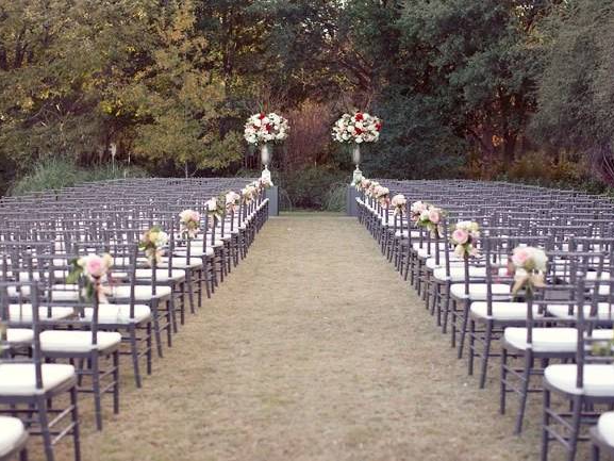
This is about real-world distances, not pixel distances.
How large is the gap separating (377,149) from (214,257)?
21235mm

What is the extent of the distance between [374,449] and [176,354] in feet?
9.37

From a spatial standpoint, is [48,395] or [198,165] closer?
[48,395]

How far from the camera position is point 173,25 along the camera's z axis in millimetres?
30437

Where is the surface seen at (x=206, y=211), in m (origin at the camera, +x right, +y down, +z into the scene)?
(-1.22, -0.23, 10.32)

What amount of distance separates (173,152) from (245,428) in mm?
25148

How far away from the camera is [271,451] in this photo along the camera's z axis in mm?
4883

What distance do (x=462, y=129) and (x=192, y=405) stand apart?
2889cm

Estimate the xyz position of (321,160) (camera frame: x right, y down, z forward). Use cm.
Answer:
(58, -273, 3278)

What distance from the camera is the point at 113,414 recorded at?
5.64m

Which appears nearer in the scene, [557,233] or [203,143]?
[557,233]

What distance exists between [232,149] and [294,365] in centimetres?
2490

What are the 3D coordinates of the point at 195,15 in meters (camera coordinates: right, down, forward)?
(-4.35, -8.38, 32.89)

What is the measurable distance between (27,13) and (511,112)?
56.0 feet

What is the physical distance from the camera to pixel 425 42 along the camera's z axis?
30096mm

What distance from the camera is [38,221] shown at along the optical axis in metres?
9.06

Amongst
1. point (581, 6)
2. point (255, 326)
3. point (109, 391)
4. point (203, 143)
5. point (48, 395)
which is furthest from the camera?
point (203, 143)

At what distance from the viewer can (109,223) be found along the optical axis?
886cm

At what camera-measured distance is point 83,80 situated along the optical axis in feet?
101

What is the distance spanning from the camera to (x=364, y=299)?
10021mm

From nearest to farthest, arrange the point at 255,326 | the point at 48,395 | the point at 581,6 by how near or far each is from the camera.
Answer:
1. the point at 48,395
2. the point at 255,326
3. the point at 581,6

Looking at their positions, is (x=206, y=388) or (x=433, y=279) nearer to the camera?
(x=206, y=388)

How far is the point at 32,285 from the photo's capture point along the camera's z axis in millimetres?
4325
